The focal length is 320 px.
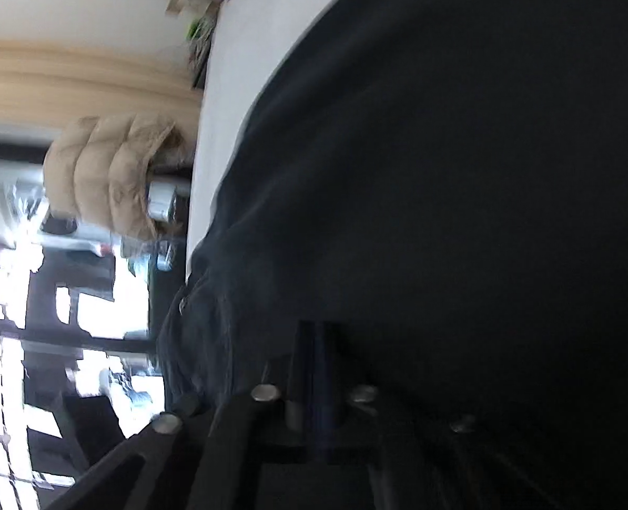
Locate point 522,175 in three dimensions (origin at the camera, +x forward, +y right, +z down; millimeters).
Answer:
(77, 60, -22)

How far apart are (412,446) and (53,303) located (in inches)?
95.90

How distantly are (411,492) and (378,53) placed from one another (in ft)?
0.509

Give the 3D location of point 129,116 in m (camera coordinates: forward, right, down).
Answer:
(1.057, -0.739, -0.548)

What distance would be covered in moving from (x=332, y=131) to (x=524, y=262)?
10.4 centimetres

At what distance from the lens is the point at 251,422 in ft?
0.238

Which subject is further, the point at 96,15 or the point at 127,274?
the point at 127,274

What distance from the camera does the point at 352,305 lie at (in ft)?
0.418

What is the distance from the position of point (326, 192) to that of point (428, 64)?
0.237ft

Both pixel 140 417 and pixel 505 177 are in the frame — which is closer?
pixel 505 177

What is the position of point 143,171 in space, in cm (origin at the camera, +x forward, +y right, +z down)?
(104.2, -62.2, -30.3)

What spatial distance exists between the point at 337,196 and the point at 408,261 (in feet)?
0.156

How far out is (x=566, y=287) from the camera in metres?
0.065

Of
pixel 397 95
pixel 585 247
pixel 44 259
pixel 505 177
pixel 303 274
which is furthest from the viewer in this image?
pixel 44 259

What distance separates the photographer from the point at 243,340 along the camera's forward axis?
184 millimetres

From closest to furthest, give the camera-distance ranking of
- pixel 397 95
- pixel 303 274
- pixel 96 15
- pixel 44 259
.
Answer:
pixel 397 95 < pixel 303 274 < pixel 96 15 < pixel 44 259

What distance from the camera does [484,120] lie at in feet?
0.285

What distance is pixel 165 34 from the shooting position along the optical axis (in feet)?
4.576

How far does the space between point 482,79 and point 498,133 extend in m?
0.021

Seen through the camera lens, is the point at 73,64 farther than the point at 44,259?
No

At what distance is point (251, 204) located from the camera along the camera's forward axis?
198 millimetres

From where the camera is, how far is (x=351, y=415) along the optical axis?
0.080 metres

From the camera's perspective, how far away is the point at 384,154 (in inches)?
4.79
